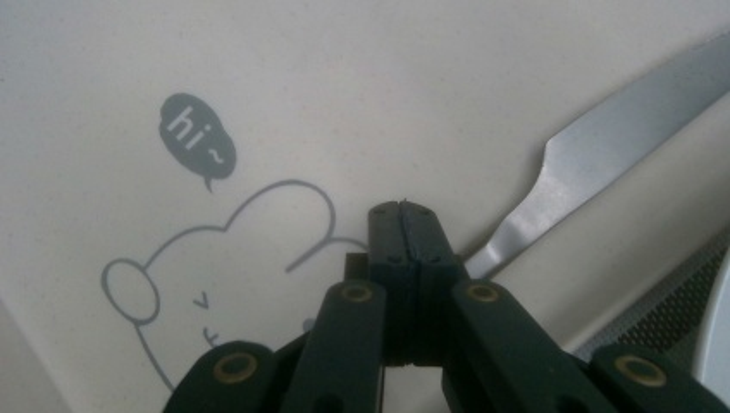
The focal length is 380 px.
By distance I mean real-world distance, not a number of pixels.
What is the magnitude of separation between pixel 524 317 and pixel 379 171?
6.5 centimetres

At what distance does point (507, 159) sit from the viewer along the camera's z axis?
4.54 inches

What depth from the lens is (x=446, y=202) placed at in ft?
0.375

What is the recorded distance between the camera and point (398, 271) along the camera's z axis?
0.075 m

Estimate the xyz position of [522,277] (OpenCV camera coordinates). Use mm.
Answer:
(47, 22, 112)

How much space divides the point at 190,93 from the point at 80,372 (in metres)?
0.091

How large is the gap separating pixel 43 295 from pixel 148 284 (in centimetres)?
3.3

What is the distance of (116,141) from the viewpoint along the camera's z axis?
11.9 cm

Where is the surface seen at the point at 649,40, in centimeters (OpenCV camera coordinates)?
(9.1, -5.3, 11.8)

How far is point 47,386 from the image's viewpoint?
0.111 m

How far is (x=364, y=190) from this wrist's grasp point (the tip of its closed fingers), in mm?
15

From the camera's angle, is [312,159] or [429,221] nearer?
[429,221]

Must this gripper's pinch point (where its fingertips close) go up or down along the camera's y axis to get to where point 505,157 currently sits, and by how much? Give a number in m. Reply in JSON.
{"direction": "up", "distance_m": 0.022}

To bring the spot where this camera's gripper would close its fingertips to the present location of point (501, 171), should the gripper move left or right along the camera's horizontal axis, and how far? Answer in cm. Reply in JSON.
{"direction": "right", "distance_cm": 3.3}

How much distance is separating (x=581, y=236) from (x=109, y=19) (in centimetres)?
16.6

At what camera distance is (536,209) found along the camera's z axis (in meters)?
0.113

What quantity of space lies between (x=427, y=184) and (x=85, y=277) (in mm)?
109

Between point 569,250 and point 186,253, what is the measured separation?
116mm

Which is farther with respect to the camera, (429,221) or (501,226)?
(501,226)

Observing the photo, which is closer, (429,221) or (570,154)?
(429,221)

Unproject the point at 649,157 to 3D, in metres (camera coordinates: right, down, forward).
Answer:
(0.088, -0.015, 0.114)

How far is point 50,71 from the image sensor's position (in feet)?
0.399

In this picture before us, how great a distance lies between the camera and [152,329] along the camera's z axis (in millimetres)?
112

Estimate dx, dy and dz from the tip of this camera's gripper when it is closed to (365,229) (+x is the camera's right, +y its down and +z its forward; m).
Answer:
(-0.008, 0.001, 0.002)

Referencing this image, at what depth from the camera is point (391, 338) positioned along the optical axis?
7.6 cm
